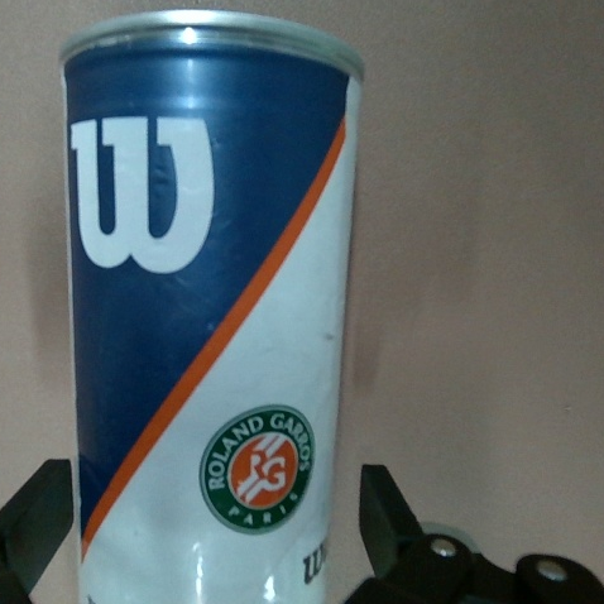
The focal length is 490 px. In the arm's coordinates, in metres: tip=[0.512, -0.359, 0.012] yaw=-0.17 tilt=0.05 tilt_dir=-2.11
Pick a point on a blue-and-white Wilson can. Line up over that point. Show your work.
Blue-and-white Wilson can: pixel (211, 120)
Spot straight below the gripper: (221, 465)
Error right in the picture ≈ 0.007 m (measured parallel to the ground, though from here the point appears left of the landing spot)
Error up in the picture ≈ 0.107 m
Picture right, in the arm's axes = (cos(yaw), sin(yaw)) = (cos(-0.17), sin(-0.17)) = (0.986, -0.169)
Picture up, in the arm's axes = (-sin(yaw), cos(yaw)) = (0.169, 0.986)
Move = error right × picture right + error up × picture up = 0.007 × (0.986, -0.169) + 0.107 × (0.169, 0.986) = (0.025, 0.104) m
Target = tip + move = (0.512, -0.359) + (0.025, 0.104) = (0.537, -0.255) m
Length of the move = √(0.025² + 0.104²) = 0.107 m
Lined up before the move (within 0.02 m)? 0.107 ≥ 0.02, so no
